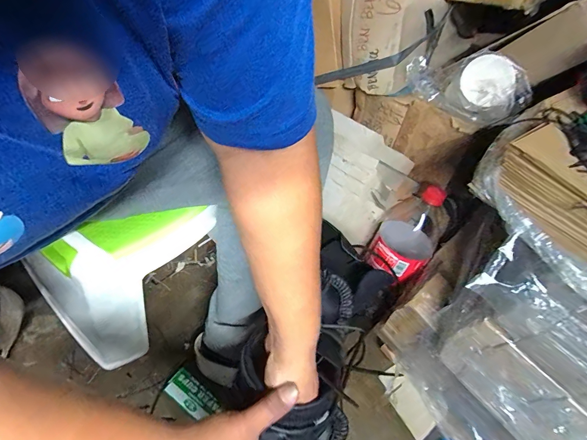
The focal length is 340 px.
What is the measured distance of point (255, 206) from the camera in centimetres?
28.6

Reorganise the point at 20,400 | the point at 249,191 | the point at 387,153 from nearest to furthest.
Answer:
the point at 20,400 < the point at 249,191 < the point at 387,153

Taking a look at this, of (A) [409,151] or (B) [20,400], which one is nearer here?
(B) [20,400]

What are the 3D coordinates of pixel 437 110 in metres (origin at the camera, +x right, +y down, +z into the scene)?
(0.221, -0.170, 0.532)

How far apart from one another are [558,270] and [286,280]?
23.4cm

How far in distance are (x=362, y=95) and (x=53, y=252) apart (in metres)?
0.542

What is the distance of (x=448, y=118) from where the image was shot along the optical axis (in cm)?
52.3

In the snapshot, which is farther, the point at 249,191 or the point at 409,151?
the point at 409,151

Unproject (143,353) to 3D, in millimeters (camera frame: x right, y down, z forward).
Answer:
(-254, 222, 557)

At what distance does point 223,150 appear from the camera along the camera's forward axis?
0.920 feet

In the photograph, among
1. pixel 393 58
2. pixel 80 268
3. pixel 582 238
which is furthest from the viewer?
pixel 393 58

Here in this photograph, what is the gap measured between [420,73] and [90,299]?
1.935 feet

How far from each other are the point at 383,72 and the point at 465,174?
20.8 cm

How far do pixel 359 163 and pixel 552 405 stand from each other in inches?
16.21

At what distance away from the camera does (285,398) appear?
1.091 ft

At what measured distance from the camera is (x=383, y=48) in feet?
1.745

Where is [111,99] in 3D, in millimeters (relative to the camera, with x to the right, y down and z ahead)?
(-99, -66, 172)

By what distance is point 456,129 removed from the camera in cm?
51.9

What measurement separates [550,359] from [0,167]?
0.473 m

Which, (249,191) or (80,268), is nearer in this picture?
(249,191)

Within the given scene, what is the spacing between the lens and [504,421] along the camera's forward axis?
0.425 metres

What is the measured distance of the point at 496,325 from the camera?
0.386 meters

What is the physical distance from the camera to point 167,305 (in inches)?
24.56
